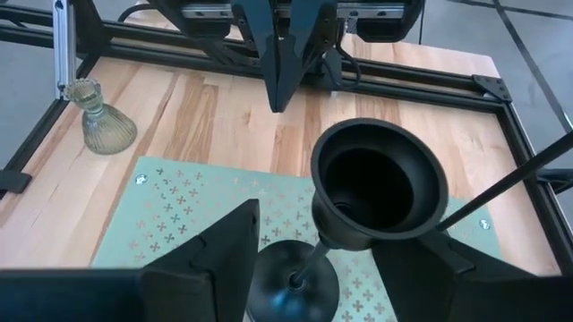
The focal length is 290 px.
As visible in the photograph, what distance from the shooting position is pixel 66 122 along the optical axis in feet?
1.38

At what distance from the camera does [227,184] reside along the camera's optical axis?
24.6 centimetres

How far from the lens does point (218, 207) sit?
0.23 metres

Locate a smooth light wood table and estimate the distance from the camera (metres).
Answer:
(215, 106), 0.468 metres

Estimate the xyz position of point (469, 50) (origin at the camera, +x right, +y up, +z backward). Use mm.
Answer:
(1439, 891, -2276)

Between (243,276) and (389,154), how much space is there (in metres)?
0.06

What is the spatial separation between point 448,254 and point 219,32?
0.775 ft

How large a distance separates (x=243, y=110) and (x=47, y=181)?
0.28 metres

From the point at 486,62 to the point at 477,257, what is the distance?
2.344ft

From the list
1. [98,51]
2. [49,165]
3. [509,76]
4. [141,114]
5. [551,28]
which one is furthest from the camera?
[551,28]

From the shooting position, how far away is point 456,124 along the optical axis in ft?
1.67

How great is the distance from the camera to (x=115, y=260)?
20.4cm

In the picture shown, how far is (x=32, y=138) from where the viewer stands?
0.40m

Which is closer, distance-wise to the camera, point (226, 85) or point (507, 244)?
point (507, 244)

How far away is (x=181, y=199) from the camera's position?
0.23 meters

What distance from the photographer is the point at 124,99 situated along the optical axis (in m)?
0.45

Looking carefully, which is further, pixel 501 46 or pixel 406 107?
pixel 501 46

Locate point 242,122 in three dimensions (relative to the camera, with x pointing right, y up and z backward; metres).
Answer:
(-0.072, 0.063, -0.457)
